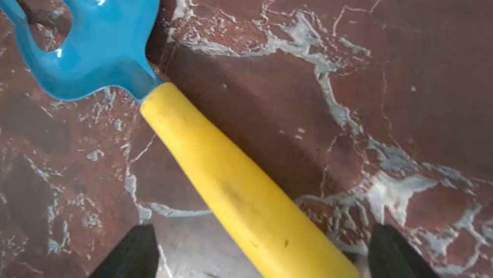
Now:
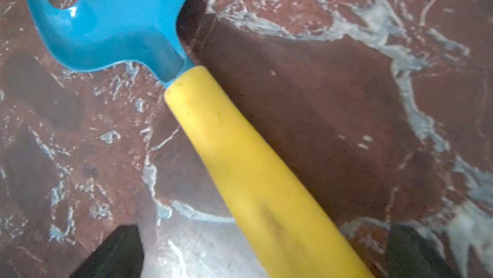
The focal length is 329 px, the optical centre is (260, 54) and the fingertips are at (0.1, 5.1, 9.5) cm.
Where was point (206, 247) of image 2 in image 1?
[182, 239]
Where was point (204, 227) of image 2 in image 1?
[179, 221]
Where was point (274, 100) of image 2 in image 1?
[227, 107]
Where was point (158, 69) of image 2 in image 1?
[134, 90]
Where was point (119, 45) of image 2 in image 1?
[99, 74]
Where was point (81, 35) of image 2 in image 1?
[67, 71]
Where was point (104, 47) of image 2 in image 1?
[88, 77]
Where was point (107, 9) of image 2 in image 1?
[87, 46]
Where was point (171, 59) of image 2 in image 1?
[144, 80]
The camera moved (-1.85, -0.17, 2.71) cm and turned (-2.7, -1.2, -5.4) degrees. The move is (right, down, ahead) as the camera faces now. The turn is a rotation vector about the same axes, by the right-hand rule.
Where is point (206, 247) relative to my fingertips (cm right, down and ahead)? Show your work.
Match in image 1: (182, 239)
Lens distortion: small
Corrected for the turn = (182, 239) rotated by (2.7, 1.2, 5.4) degrees = (175, 211)
Disparity in y = 211 − 247 = -36 px
Pixels from centre = 211 − 54 = 157 px
Depth = (focal length × move down − pixels from centre × move ahead) ÷ disparity = (329 × (-0.17) − 157 × 2.71) ÷ (-36) = (-55.93 − 425.47) ÷ (-36) = -481.4 ÷ (-36) = 13.4 cm
Right of the camera ≈ -2.2 cm
Down from the camera ≈ 7.3 cm
From the fingertips = (right, down, depth) − fingertips = (-2.2, 7.3, 13.4) − (0.1, 5.1, 9.5) = (-2.3, 2.2, 3.9) cm
Between the fingers? no
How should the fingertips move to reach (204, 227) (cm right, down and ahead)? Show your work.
Match in image 1: (179, 221)
Lens distortion: small
Corrected for the turn = (179, 221) rotated by (2.7, 1.2, 5.4) degrees = (174, 193)
Disparity in y = 193 − 227 = -34 px
Pixels from centre = 193 − 54 = 139 px
Depth = (focal length × move down − pixels from centre × move ahead) ÷ disparity = (329 × (-0.17) − 139 × 2.71) ÷ (-34) = (-55.93 − 376.69) ÷ (-34) = -432.62 ÷ (-34) = 12.7 cm
Right of the camera ≈ -2.2 cm
Down from the camera ≈ 6.2 cm
From the fingertips = (right, down, depth) − fingertips = (-2.2, 6.2, 12.7) − (0.1, 5.1, 9.5) = (-2.3, 1.1, 3.2) cm
Between the fingers? no
